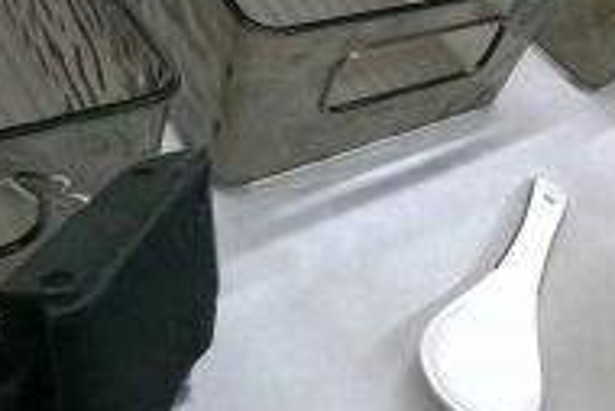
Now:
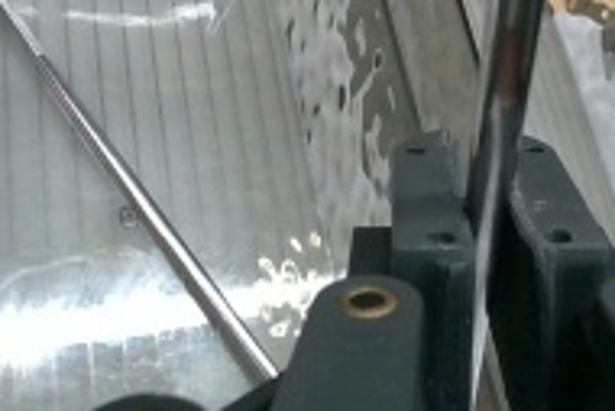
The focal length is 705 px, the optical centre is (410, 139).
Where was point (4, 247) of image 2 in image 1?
out of view
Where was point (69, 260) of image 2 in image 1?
out of view
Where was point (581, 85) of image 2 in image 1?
out of view
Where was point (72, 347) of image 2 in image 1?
out of view
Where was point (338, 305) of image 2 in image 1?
on the gripper
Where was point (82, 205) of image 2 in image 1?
out of view
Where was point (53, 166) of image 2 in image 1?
out of view
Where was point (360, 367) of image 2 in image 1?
on the gripper
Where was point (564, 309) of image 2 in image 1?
on the gripper
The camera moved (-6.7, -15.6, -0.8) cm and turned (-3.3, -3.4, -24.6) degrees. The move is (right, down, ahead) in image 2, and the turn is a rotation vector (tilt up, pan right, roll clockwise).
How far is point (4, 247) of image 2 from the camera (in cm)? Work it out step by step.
In image 1: out of view, so can't triangulate
Estimated depth ~ 21.6 cm
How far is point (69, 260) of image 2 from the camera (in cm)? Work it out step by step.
In image 1: out of view, so can't triangulate
Estimated depth ~ 22.3 cm
